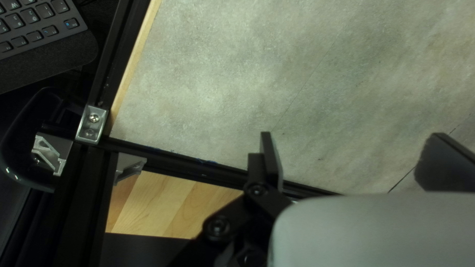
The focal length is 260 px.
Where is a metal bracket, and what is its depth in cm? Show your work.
Location: (92, 124)
Edges: (86, 142), (97, 107)
Span in the image = √((97 − 86)² + (142 − 107)²) = 37 px
Real span ≈ 3.4 cm
Distance from the camera = focal length × real span / span in the image = 260 × 3.4 / 37 = 23.9 cm
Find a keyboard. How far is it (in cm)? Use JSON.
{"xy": [39, 25], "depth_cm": 33.1}
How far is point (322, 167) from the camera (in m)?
0.396
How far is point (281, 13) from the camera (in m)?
0.244
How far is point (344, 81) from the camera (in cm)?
31.0
